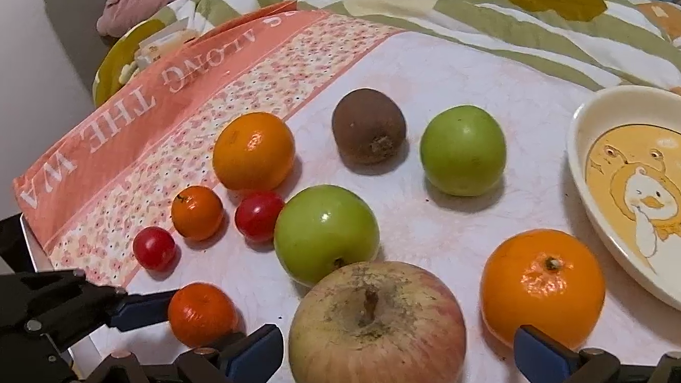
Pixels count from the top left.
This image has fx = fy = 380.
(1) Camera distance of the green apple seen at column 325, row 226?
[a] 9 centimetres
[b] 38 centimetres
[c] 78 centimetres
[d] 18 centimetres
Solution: d
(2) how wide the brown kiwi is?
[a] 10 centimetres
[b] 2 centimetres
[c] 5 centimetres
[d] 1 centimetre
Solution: c
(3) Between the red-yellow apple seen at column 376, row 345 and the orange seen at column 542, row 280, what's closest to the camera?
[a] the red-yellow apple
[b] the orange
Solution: a
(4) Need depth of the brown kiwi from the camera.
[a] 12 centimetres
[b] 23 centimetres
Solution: b
